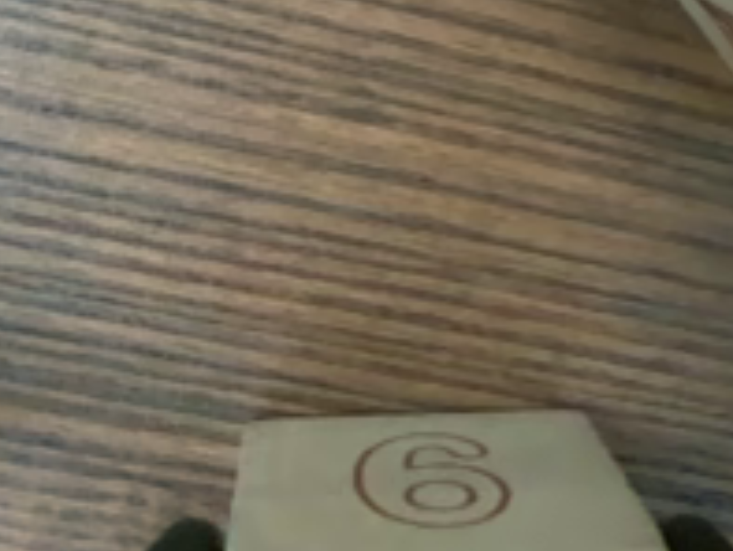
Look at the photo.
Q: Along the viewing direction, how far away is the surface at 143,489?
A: ~0.11 meters
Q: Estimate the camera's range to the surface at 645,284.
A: ~0.11 meters
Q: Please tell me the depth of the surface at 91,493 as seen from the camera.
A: ~0.11 meters
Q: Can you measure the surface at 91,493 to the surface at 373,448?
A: ~0.03 meters
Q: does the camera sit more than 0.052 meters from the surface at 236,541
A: yep
